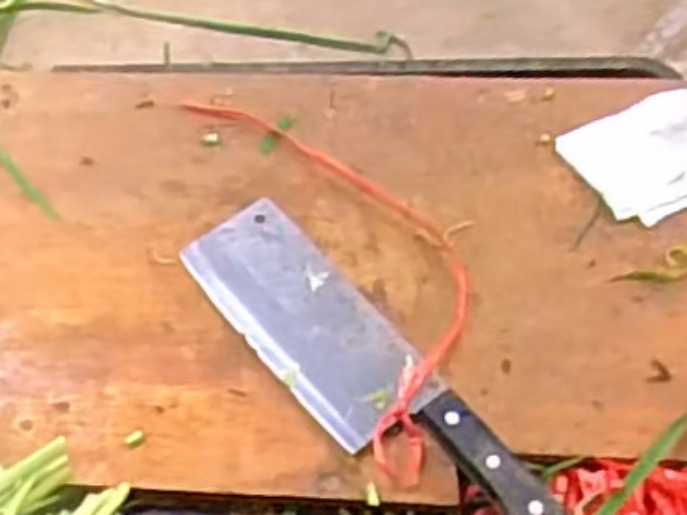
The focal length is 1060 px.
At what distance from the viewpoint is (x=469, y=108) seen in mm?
721

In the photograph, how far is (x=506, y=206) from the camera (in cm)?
67.5

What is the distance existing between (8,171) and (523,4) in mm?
733

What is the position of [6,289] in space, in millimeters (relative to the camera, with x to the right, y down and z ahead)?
(-208, 20, 639)

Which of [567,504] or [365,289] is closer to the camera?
[567,504]

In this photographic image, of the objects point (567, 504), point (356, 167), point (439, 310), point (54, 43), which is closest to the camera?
point (567, 504)

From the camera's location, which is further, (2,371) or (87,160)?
(87,160)

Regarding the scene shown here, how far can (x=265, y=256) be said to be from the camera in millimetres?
646

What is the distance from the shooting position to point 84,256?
0.655 meters

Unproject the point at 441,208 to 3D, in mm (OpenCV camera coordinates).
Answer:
(62, -31, 678)

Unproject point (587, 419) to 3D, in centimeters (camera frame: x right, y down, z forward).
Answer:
(13.5, 9.0, 59.5)

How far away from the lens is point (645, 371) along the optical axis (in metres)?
0.613

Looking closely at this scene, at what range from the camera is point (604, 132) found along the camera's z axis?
0.704 metres

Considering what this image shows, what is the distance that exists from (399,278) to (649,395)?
0.514 ft

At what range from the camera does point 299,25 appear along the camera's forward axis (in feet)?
3.910

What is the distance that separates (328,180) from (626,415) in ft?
0.767

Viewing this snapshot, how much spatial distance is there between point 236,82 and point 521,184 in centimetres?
21.0

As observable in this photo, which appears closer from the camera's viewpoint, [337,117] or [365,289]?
[365,289]

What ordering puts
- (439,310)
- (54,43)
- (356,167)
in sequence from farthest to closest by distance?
(54,43), (356,167), (439,310)

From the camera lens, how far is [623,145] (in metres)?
0.698

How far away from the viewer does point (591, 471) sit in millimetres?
578

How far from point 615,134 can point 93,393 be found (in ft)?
1.221

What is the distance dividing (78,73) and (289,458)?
0.340 meters
